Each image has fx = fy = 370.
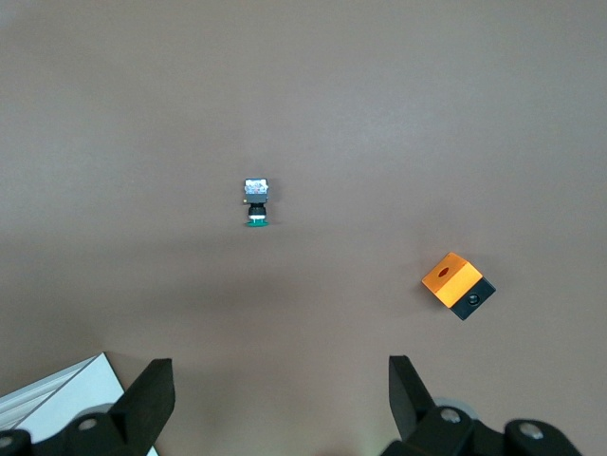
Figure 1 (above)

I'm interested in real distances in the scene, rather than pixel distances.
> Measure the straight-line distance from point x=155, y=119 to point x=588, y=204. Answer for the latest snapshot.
Somewhere around 0.733 m.
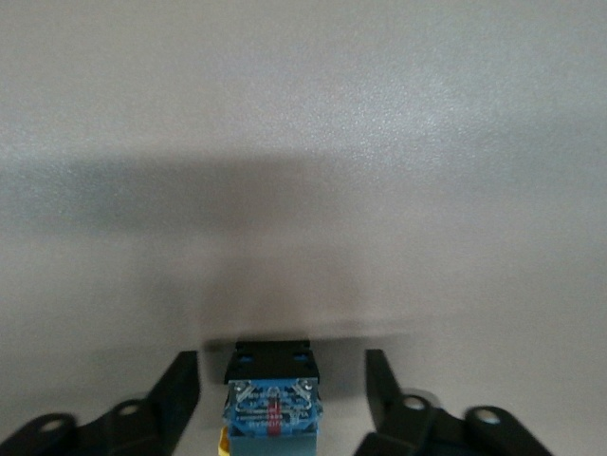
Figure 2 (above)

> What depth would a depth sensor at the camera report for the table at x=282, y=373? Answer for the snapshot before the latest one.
I'd estimate 0.666 m.
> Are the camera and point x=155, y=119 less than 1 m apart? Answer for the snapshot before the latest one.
yes
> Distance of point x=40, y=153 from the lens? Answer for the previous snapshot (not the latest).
0.615 m from the camera.
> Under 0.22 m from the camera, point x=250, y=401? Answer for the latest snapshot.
yes
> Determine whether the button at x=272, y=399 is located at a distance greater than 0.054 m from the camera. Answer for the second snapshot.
yes
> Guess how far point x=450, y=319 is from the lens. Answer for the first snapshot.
Close to 0.643 m.
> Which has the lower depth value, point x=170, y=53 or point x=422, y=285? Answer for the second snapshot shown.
Point x=170, y=53, it seems.
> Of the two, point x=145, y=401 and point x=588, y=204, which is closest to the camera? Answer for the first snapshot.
Point x=145, y=401 is nearer the lens.
